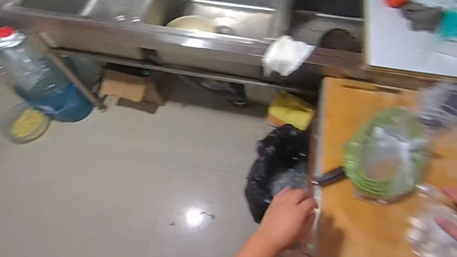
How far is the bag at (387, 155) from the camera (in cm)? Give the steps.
Edges: (389, 107), (388, 203)
True size ≈ 24.8 cm
Size in the image = sqrt((389 - 388)^2 + (203 - 107)^2) = 96 px
Focal length ≈ 250 px
Depth = focal length * true size / size in the image = 250 * 24.8 / 96 = 64.6 cm
